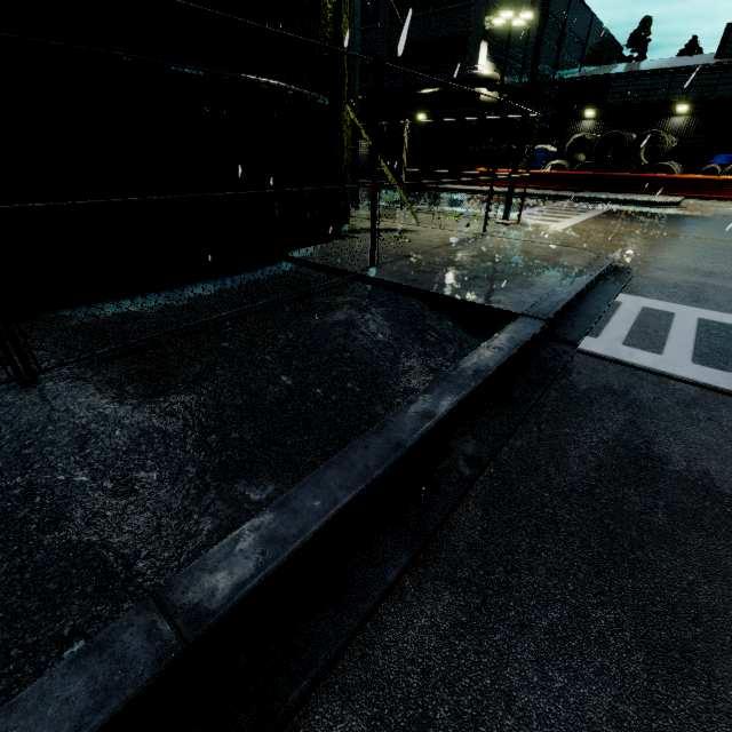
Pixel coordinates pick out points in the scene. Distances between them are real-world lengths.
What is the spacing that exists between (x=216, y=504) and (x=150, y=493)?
46cm

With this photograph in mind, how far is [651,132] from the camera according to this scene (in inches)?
907

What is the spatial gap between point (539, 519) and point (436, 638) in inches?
40.3

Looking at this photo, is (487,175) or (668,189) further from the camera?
(487,175)

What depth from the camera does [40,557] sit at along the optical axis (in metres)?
2.11

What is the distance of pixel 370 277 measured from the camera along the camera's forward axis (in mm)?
6191

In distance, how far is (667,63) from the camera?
95.1 ft

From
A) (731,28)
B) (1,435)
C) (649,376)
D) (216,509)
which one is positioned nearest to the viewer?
(216,509)

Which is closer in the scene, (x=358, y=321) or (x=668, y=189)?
(x=358, y=321)

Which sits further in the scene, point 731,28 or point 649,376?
point 731,28

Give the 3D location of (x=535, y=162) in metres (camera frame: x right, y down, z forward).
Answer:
(14.07, -16.81, 30.31)

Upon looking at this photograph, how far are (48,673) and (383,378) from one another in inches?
128

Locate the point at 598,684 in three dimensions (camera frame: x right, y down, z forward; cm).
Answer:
(102, 140, 161)

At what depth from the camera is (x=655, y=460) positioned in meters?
2.83

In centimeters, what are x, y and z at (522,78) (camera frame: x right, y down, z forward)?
(1306, -2406, 3061)

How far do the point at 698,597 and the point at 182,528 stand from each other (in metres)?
3.00

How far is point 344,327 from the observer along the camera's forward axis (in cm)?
465

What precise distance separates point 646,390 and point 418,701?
3.58 m

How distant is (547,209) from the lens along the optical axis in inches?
678

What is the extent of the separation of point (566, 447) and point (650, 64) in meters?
43.3

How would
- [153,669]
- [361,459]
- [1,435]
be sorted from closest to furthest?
1. [153,669]
2. [361,459]
3. [1,435]

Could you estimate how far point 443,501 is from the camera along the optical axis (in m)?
2.37

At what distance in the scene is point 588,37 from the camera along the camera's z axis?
3856cm
